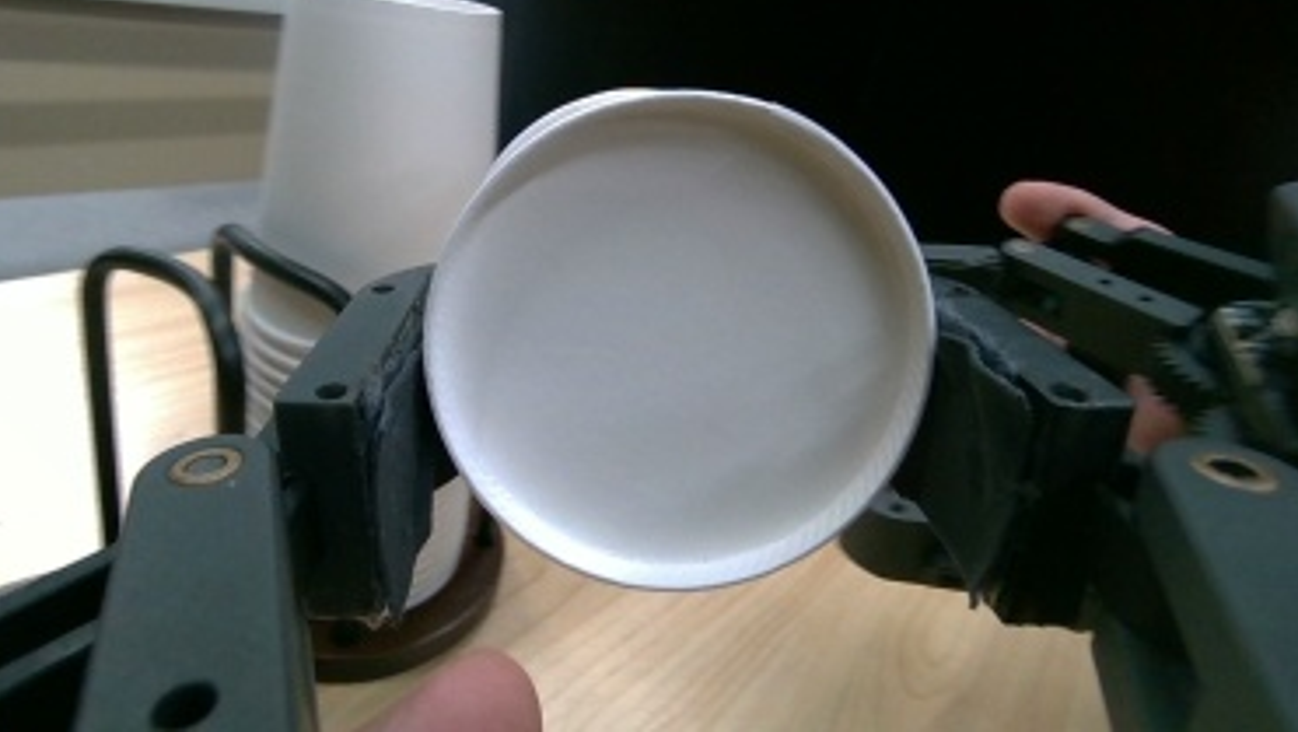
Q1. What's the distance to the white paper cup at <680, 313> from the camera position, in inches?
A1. 3.7

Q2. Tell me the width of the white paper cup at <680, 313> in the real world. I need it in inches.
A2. 2.4

